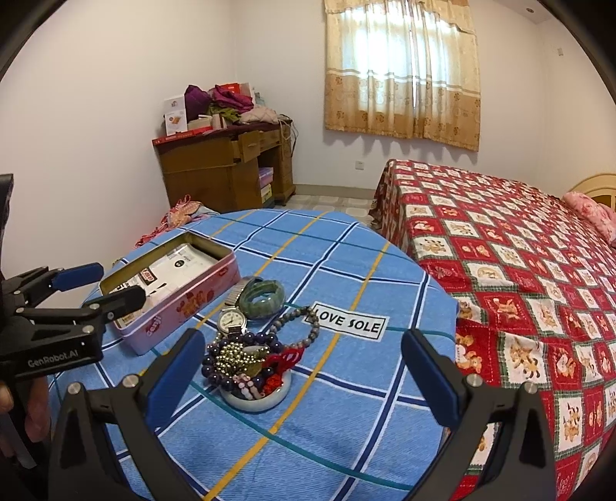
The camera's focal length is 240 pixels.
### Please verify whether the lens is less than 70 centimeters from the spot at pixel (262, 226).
yep

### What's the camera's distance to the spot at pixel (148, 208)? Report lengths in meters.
Around 1.234 meters.

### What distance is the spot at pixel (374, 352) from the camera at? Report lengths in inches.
It's 8.6 inches away.

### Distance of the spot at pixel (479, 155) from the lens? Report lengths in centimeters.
That's 159.2 centimeters.

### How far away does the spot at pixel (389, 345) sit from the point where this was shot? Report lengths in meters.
The depth is 0.219 meters.

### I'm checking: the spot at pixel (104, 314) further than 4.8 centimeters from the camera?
yep

